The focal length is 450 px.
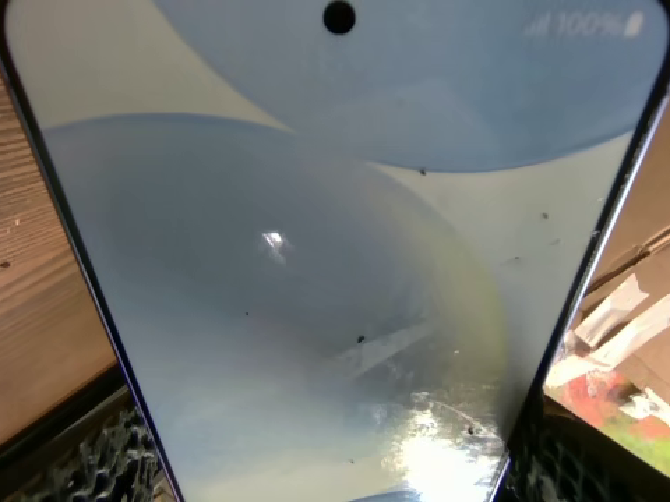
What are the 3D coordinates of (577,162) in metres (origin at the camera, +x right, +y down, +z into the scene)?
(0.031, -0.011, 0.056)

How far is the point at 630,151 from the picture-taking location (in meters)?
0.055

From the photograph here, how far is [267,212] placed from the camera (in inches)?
2.44

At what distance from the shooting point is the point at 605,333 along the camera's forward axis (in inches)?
36.19

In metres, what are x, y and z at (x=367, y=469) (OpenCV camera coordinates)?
(0.007, 0.046, 0.095)

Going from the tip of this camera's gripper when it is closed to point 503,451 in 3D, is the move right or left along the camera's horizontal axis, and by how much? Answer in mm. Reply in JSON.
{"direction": "right", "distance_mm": 33}

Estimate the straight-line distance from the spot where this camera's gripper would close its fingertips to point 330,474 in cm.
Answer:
1.5

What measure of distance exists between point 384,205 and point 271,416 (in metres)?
0.048

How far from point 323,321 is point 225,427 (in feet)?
0.109

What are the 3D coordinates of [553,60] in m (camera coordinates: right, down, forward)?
(0.025, -0.021, 0.050)

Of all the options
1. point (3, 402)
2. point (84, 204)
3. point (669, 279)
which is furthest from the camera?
point (669, 279)

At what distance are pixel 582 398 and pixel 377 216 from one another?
114.0 cm

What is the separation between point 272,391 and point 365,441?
0.023 metres

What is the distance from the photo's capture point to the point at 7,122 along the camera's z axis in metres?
0.136

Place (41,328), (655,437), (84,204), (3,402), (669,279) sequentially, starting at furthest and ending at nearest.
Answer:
(655,437), (669,279), (3,402), (41,328), (84,204)

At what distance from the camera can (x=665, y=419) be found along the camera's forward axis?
3.047 feet

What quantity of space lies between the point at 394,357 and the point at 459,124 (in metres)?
0.040

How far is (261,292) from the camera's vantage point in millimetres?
69

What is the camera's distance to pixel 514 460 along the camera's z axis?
0.091 m

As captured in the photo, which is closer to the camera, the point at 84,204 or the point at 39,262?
the point at 84,204

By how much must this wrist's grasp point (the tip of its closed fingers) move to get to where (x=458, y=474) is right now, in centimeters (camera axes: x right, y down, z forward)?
(2.6, 1.4, 0.1)

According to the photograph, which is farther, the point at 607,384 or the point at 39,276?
the point at 607,384

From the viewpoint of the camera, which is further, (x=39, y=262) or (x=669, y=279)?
(x=669, y=279)

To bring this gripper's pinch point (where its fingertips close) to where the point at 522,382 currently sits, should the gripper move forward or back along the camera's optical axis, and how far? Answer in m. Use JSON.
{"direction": "back", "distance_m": 0.017}

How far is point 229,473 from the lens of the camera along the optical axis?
0.318ft

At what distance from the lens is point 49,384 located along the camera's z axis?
0.303 meters
